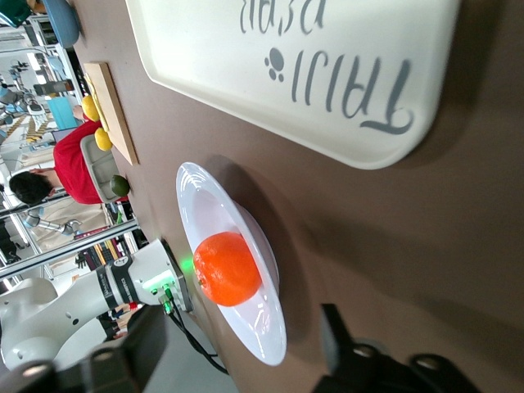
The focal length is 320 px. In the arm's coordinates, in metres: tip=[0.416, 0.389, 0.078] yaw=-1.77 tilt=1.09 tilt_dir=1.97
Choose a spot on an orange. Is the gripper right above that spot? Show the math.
Orange: pixel (226, 269)
Where the gripper would land: (351, 252)
Offset right in the picture ≈ -0.094 m
Offset up in the picture ≈ -0.079 m
Picture right, in the arm's axes = (cos(yaw), sin(yaw)) = (cos(-1.77), sin(-1.77)) = (-0.198, -0.980)
Picture up, in the arm's axes = (-sin(yaw), cos(yaw)) = (0.980, -0.198)
Move = offset right · picture right + offset up · picture up = -0.094 · (-0.198, -0.980) + (-0.079) · (0.980, -0.198) = (-0.059, 0.108) m
Goal = tip + move = (0.416, 0.389) + (-0.059, 0.108) = (0.357, 0.497) m
Length of the move = √((-0.059)² + 0.108²) = 0.123 m
Lined up (within 0.02 m)? 0.123 ≥ 0.02, so no
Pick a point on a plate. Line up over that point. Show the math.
Plate: pixel (210, 213)
Where the gripper would land: (351, 252)
Offset right in the picture ≈ -0.179 m
Offset up in the picture ≈ -0.082 m (measured parallel to the ground, though from here the point appears above the landing spot)
Picture right, in the arm's axes = (cos(yaw), sin(yaw)) = (cos(-1.77), sin(-1.77)) = (-0.198, -0.980)
Picture up, in the arm's axes = (-sin(yaw), cos(yaw)) = (0.980, -0.198)
Move = offset right · picture right + offset up · picture up = -0.179 · (-0.198, -0.980) + (-0.082) · (0.980, -0.198) = (-0.045, 0.192) m
Goal = tip + move = (0.416, 0.389) + (-0.045, 0.192) = (0.371, 0.581) m
Length of the move = √((-0.045)² + 0.192²) = 0.197 m
Already lined up (within 0.02 m)? 0.197 ≥ 0.02, so no
